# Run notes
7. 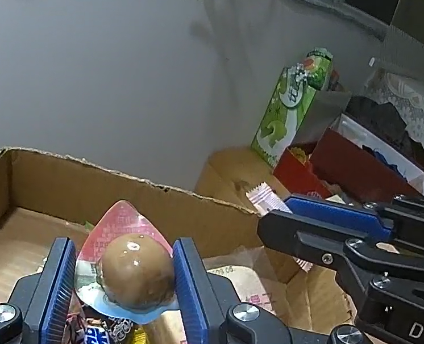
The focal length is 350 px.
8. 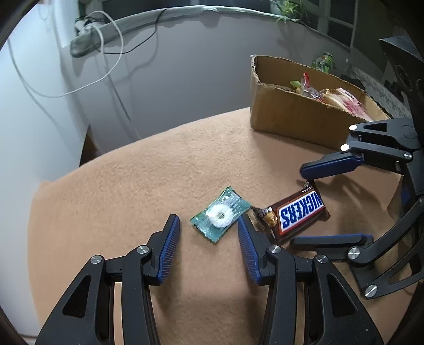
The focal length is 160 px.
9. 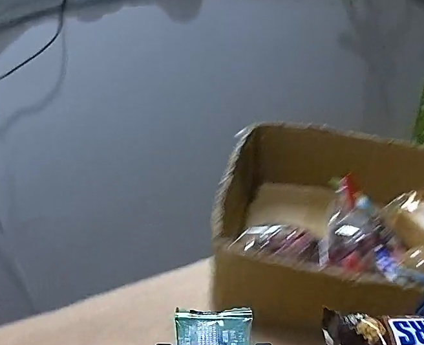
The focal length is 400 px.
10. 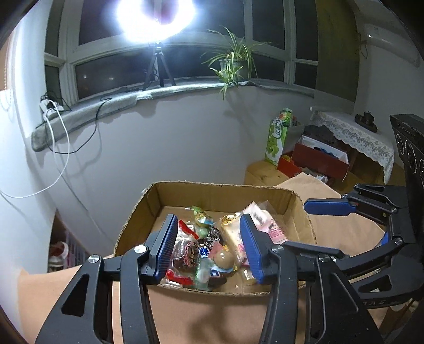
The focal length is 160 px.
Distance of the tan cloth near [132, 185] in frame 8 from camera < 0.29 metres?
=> Yes
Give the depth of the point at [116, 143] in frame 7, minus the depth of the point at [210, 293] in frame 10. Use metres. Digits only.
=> 0.554
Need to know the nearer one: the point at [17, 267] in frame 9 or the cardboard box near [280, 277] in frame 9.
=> cardboard box near [280, 277] in frame 9
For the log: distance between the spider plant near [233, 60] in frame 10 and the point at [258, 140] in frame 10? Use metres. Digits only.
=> 0.453
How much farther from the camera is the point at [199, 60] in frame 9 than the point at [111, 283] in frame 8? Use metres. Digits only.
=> 0.565
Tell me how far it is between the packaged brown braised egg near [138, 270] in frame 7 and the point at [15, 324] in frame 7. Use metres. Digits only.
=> 0.046
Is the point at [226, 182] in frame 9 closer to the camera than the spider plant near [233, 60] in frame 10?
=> Yes
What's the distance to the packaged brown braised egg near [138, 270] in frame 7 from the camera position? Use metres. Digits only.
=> 0.107
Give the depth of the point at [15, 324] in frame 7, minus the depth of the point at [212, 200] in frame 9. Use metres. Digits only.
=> -0.696
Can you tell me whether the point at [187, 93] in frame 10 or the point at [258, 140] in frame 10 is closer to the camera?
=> point at [187, 93] in frame 10
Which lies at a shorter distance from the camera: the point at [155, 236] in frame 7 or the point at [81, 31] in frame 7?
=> point at [155, 236] in frame 7
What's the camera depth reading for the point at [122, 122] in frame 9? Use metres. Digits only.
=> 0.620
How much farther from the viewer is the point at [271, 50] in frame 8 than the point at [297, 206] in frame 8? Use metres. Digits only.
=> 0.399
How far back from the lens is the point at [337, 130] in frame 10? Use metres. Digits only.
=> 0.858
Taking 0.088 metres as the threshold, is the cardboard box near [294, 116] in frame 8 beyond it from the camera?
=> Yes
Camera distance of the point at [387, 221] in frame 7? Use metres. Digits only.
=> 0.160
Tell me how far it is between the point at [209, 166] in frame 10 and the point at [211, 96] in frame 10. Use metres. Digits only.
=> 0.314
